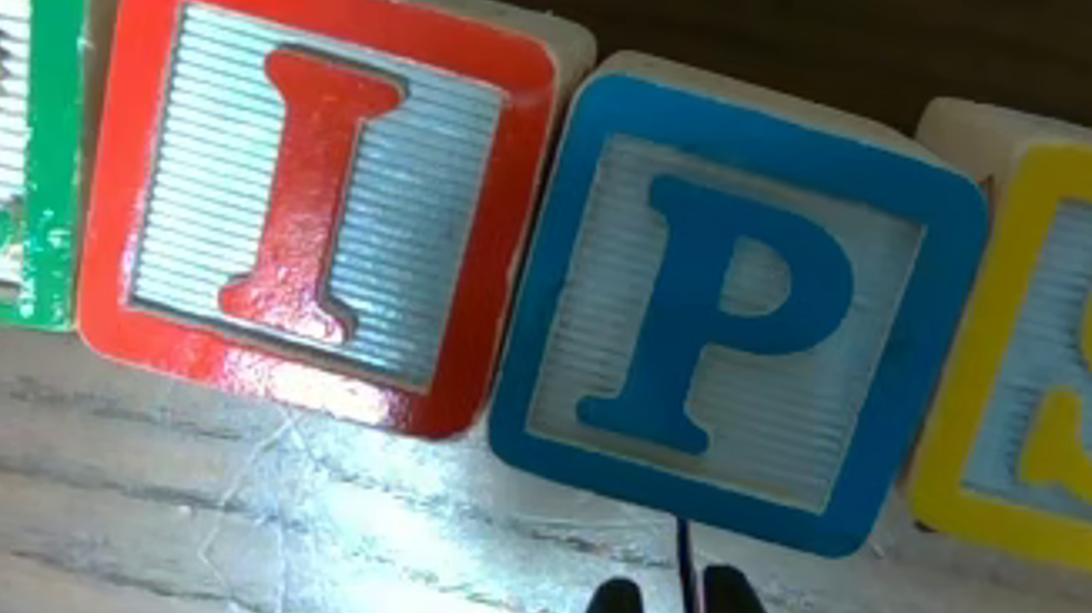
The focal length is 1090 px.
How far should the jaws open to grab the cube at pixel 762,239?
3.0 cm

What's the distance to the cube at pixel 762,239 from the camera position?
7.5 cm

